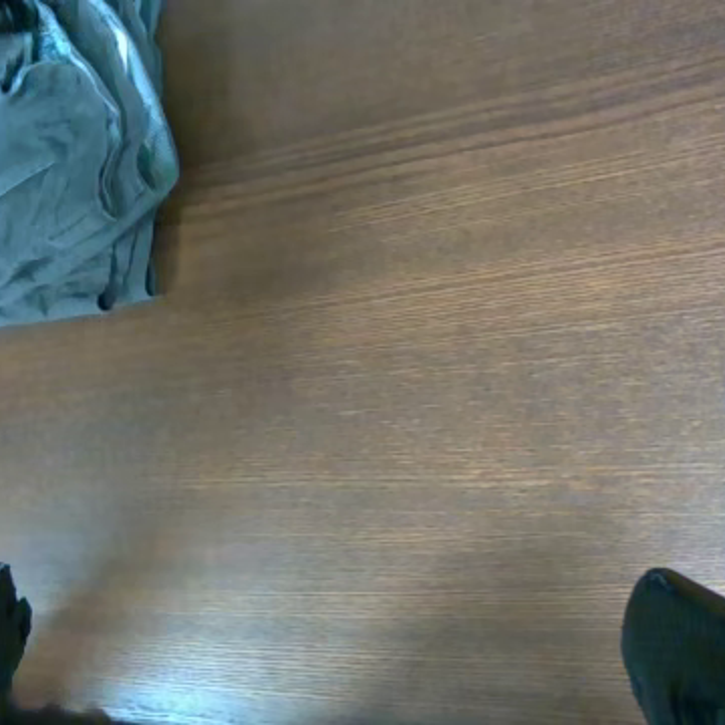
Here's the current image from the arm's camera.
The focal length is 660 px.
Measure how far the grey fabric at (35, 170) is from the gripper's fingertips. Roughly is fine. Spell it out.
forty-three centimetres
